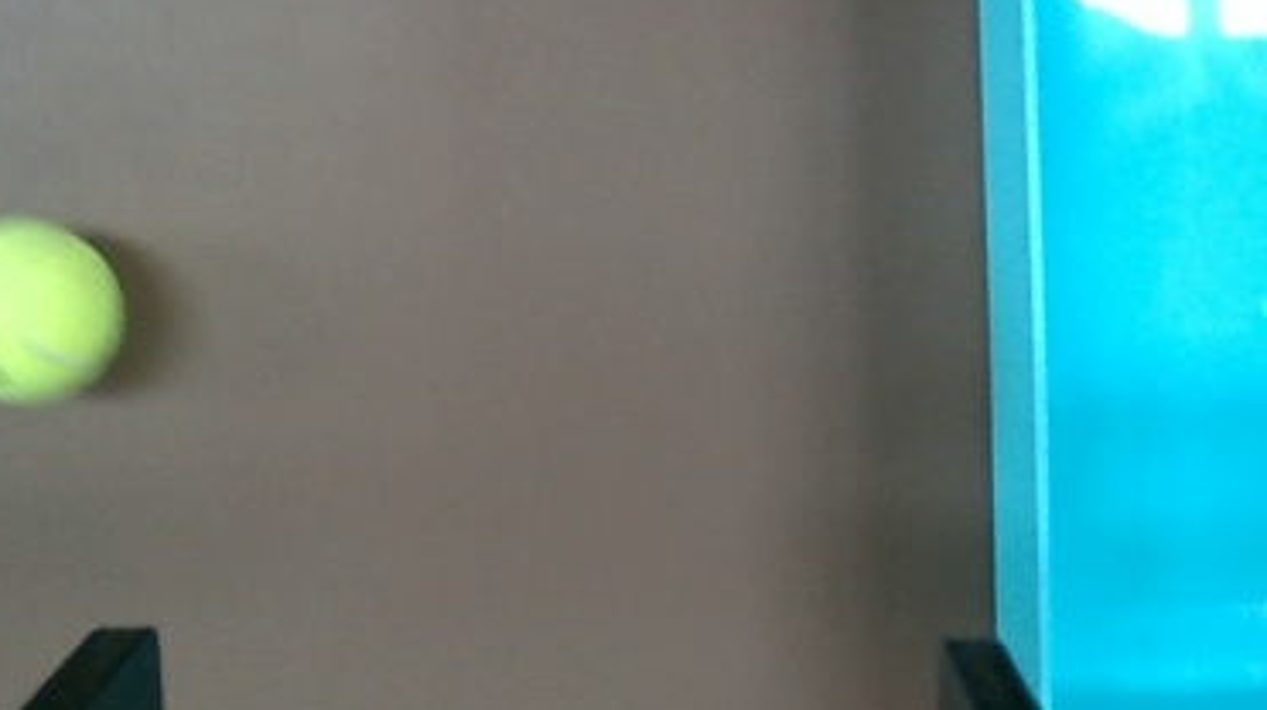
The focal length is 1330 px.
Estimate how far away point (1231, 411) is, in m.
0.54
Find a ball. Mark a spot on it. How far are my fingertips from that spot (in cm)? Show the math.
Where the fingertips would meet: pixel (560, 667), depth ≈ 16.4 cm
Ball: pixel (25, 308), depth ≈ 46.7 cm
Ahead = object depth - fingertip depth = 46.7 - 16.4 = 30.3 cm
Right of the fingertips ≈ -21.0 cm
Down from the fingertips ≈ -1.6 cm
Distance = sqrt(ahead^2 + right^2 + down^2) = sqrt(30.3^2 + (-21.0)^2 + (-1.6)^2) = 36.9 cm
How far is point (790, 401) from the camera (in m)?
0.54
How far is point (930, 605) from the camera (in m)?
0.54
